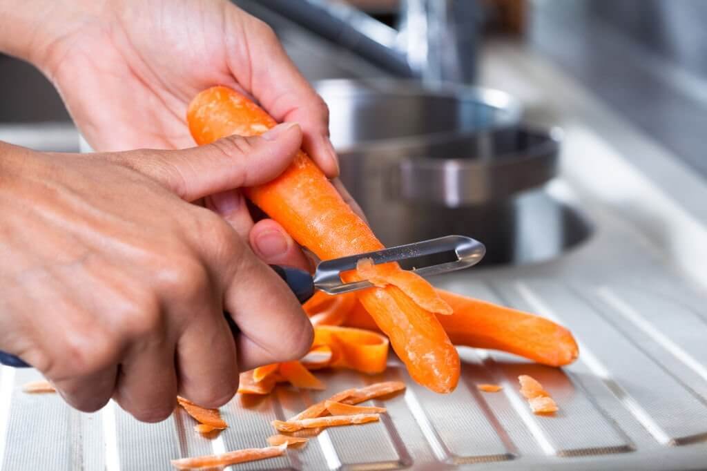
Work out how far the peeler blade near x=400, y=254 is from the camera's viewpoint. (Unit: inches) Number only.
22.5

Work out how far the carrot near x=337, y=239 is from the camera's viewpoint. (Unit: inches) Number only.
23.9

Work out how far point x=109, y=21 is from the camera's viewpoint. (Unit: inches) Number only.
28.0

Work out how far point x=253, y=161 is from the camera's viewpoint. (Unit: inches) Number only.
23.4

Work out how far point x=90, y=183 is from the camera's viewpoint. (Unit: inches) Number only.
20.6

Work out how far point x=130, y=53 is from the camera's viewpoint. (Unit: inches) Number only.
28.1

